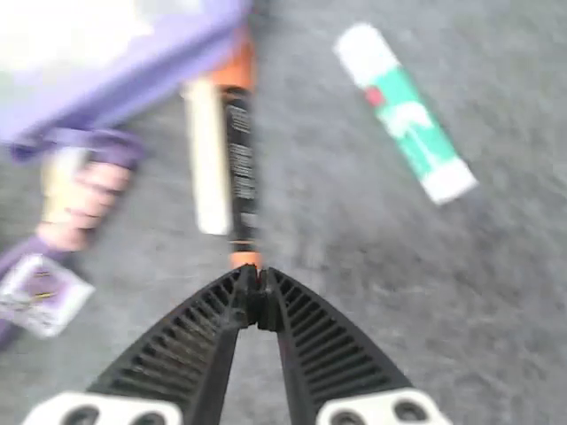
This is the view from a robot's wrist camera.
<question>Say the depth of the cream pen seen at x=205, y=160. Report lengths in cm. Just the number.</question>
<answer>18.2</answer>
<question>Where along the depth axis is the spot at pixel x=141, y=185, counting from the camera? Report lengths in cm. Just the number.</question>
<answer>19.2</answer>
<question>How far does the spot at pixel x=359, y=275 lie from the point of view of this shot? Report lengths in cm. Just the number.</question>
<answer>18.4</answer>
